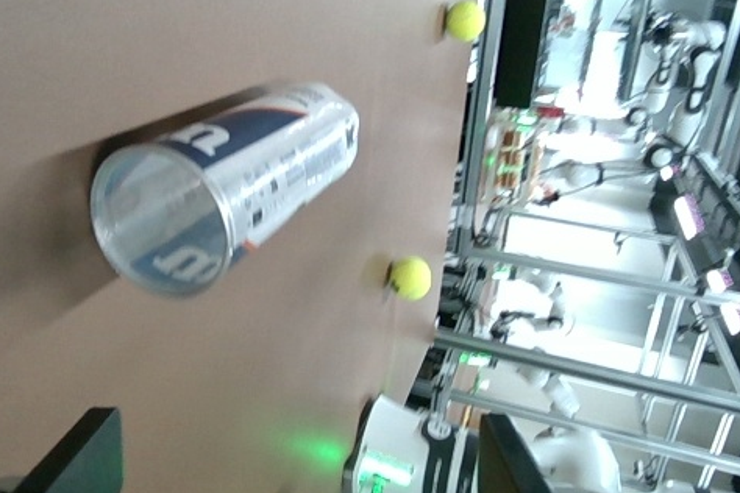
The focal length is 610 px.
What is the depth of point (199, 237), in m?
0.27
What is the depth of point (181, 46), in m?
0.34
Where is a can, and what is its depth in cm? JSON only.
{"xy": [189, 200], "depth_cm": 26.8}
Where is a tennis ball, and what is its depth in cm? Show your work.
Pixel: (408, 273)
Edge pixels: (410, 258), (410, 298)
Size in the image = 298 − 258 = 40 px
Physical size ≈ 6.4 cm
Distance from the camera = focal length × physical size / size in the image = 610 × 6.4 / 40 = 97.6 cm
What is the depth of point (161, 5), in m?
0.31
